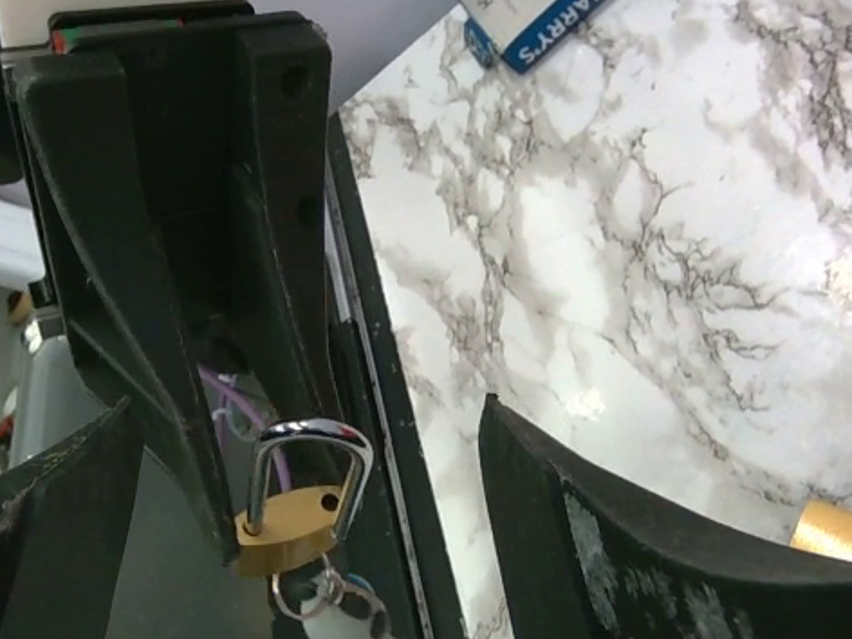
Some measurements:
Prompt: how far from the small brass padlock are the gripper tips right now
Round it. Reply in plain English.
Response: Distance is 4 centimeters.

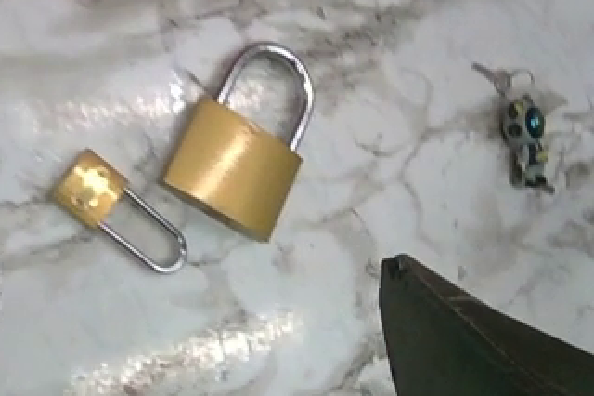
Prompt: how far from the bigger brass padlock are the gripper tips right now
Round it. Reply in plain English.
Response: Distance is 22 centimeters.

